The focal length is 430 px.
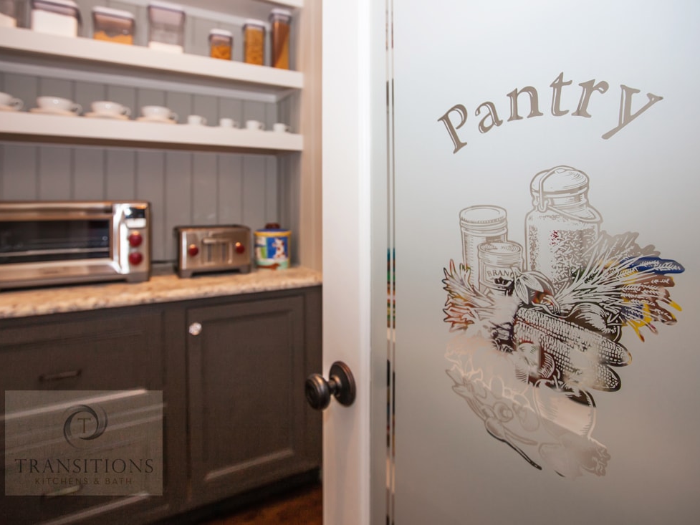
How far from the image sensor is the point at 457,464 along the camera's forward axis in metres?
0.52

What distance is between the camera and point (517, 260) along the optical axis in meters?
0.43

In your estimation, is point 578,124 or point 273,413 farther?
point 273,413

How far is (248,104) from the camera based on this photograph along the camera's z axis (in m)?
2.25

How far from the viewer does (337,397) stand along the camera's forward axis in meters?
0.70

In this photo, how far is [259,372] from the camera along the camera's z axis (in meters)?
1.74

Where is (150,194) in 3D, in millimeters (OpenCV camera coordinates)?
(-952, -324, 2053)

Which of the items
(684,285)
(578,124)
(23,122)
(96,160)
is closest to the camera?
(684,285)

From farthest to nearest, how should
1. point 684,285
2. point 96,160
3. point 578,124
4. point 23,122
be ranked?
1. point 96,160
2. point 23,122
3. point 578,124
4. point 684,285

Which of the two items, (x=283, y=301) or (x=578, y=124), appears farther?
(x=283, y=301)

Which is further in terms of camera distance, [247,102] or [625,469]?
[247,102]

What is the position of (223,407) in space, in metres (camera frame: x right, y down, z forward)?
(-0.49, 0.56, 1.67)

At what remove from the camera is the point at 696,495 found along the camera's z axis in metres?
0.31

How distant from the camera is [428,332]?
56 centimetres

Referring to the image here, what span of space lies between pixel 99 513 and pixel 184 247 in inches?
38.5

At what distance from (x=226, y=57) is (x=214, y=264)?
95 cm

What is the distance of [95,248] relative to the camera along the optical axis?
63.9 inches

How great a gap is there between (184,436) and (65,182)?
1.22 metres

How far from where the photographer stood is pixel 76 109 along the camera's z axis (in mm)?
1644

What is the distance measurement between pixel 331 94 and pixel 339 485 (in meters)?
0.67

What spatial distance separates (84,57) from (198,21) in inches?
26.5

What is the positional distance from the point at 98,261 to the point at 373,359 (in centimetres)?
139

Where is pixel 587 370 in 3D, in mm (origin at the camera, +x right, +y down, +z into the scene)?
(212, 97, 378)
